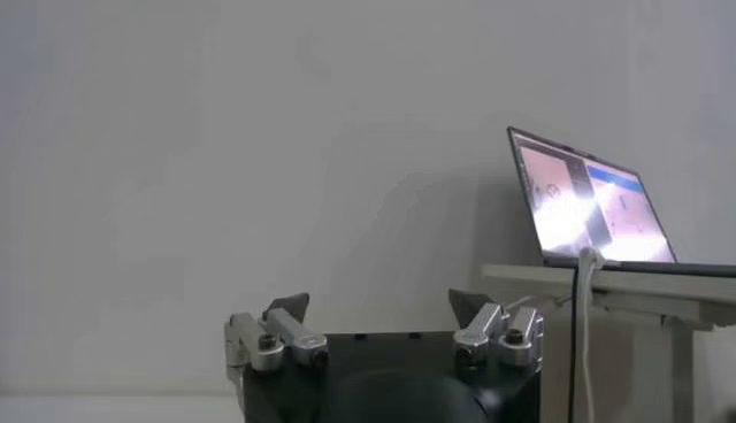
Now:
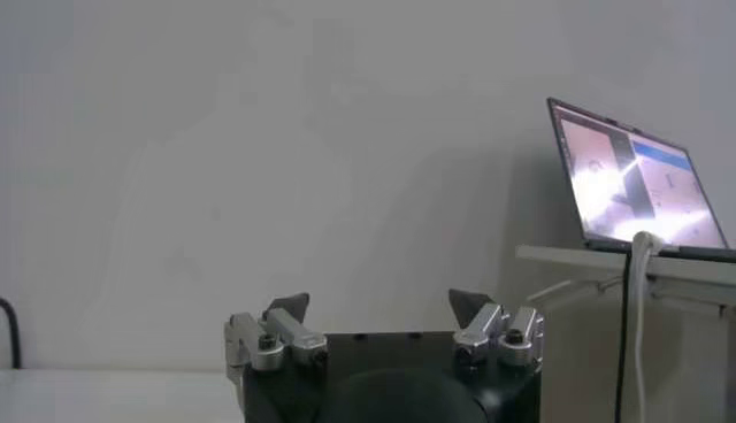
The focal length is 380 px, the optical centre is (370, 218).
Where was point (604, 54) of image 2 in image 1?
[560, 87]
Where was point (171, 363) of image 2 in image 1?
[143, 387]
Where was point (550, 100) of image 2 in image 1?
[510, 129]
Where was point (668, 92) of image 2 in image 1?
[620, 121]
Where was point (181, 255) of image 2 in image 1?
[155, 278]
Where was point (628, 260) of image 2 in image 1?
[576, 274]
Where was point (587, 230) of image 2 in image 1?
[544, 248]
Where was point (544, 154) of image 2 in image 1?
[505, 180]
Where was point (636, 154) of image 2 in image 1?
[591, 178]
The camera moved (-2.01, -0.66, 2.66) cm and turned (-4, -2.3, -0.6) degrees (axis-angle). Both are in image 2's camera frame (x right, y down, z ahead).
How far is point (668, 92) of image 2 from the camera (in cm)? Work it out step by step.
Same point in image 1: (620, 121)
Lens distortion: small
Without the rotation = (620, 121) rotated by (4, 2.3, 0.6) degrees = (649, 92)
Parallax in x = 649 - 668 = -19 px
Pixels from centre = 649 - 370 = 279 px
Depth = (focal length * move right - pixels from centre * move ahead) / parallax = (380 * (-2.01) - 279 * 2.66) / (-19) = (-763.8 - 742.14) / (-19) = -1505.94 / (-19) = 79.3 cm
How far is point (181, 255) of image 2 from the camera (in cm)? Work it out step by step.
Same point in image 1: (155, 278)
Lens distortion: small
Without the rotation = (155, 278) rotated by (4, 2.3, 0.6) degrees = (176, 248)
Parallax in y = 248 - 255 = -7 px, too small to triangulate
Depth by eye ~ 49.3 cm
